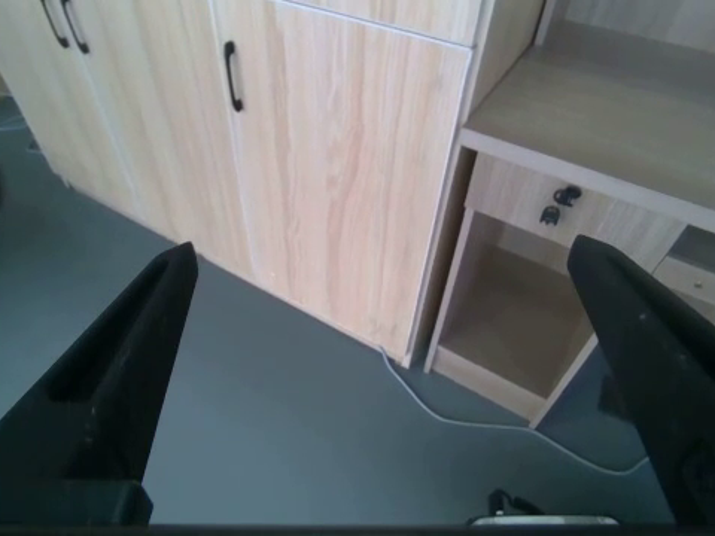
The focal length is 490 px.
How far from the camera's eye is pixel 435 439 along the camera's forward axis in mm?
1099

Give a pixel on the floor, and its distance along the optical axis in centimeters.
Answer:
[306, 432], 109.0 centimeters

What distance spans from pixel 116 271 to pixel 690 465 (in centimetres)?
143.7

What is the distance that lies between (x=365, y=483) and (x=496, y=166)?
701 mm

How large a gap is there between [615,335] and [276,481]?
1.03 metres

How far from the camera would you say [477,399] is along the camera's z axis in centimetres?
116.4

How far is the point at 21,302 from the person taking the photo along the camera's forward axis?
49.22 inches

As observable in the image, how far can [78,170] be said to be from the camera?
136.2cm

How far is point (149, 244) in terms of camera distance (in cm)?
138.9

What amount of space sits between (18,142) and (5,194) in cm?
26.7

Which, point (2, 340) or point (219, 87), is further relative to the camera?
point (2, 340)

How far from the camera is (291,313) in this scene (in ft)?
4.22

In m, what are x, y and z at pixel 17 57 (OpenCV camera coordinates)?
(-0.827, -0.512, 1.151)

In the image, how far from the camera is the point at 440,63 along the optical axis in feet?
2.21

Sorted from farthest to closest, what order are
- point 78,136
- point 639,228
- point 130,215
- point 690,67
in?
point 130,215 → point 78,136 → point 690,67 → point 639,228

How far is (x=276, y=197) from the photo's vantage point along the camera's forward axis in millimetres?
1006

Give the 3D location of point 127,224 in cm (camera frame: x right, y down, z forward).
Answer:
(-69.4, -13.0, 143.8)

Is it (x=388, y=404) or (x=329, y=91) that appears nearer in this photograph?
(x=329, y=91)
